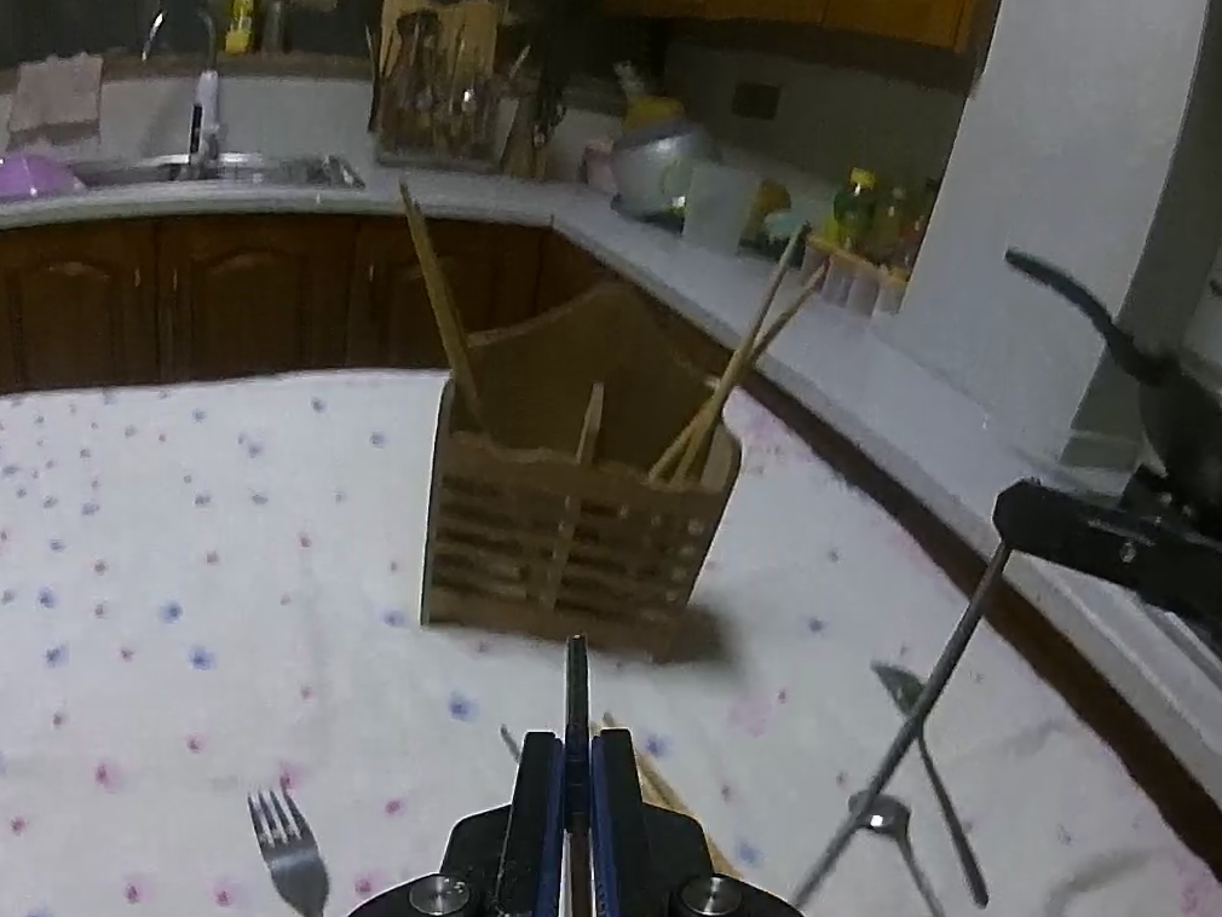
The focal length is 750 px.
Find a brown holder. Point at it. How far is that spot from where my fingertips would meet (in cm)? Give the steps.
Where the fingertips would meet: pixel (566, 758), depth ~ 13.1 cm
Brown holder: pixel (546, 541), depth ~ 37.9 cm
Ahead = object depth - fingertip depth = 37.9 - 13.1 = 24.8 cm
Right of the fingertips ~ -1.1 cm
Down from the fingertips ~ -4.6 cm
Distance = sqrt(ahead**2 + right**2 + down**2) = sqrt(24.8**2 + (-1.1)**2 + (-4.6)**2) = 25.2 cm
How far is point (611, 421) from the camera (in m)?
0.405
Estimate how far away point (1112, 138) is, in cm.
61.2
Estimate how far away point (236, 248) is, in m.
1.106
